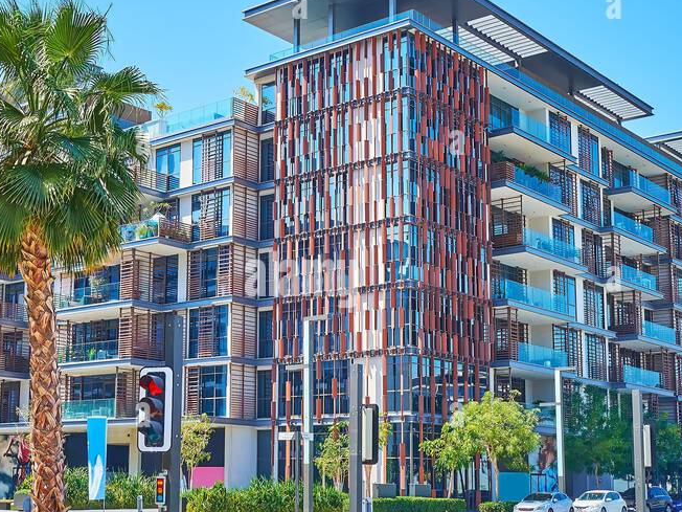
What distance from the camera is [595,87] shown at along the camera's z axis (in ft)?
230

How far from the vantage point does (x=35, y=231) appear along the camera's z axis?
17777 millimetres

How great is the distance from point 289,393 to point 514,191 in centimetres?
1684

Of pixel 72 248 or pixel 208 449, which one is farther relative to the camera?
pixel 208 449

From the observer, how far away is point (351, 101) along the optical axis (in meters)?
57.1

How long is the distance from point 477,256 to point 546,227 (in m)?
7.75

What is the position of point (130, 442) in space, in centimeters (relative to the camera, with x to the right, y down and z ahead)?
(-1217, 1073, 5993)

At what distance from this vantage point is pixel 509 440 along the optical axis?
4917cm

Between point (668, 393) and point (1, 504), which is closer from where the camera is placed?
point (1, 504)

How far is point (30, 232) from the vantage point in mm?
17789

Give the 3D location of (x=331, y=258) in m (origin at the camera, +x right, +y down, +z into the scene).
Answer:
(-0.54, 0.12, 56.43)

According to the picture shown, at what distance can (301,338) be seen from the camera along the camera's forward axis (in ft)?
188

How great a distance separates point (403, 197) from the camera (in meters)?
54.2

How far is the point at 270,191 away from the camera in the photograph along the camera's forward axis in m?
61.2

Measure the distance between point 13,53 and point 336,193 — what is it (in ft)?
130

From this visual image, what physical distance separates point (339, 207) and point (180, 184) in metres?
11.7

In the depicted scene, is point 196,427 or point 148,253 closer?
point 196,427

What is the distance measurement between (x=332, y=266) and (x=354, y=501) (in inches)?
1326

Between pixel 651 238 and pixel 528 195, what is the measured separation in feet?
64.9

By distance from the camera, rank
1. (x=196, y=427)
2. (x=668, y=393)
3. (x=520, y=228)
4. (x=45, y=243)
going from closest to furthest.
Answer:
(x=45, y=243) → (x=196, y=427) → (x=520, y=228) → (x=668, y=393)

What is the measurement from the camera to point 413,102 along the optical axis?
55130 mm

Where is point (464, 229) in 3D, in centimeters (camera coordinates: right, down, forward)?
(662, -138, 5702)

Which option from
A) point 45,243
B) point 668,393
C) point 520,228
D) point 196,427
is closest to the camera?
point 45,243
